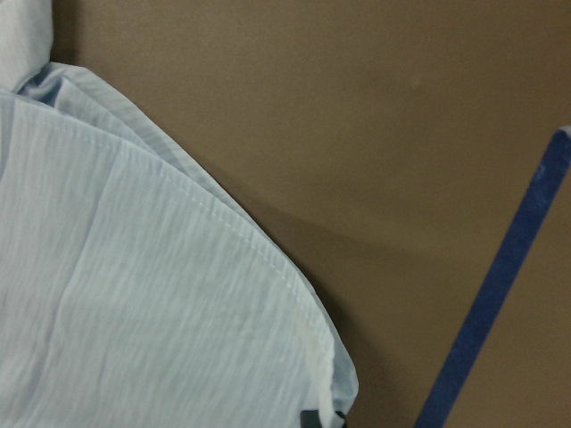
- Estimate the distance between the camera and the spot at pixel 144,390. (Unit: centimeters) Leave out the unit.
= 19.1
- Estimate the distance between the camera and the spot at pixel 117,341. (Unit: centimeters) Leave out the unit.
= 19.4
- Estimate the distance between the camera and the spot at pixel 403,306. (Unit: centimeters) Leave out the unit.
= 16.4
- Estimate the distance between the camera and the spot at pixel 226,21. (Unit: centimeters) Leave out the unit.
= 17.9
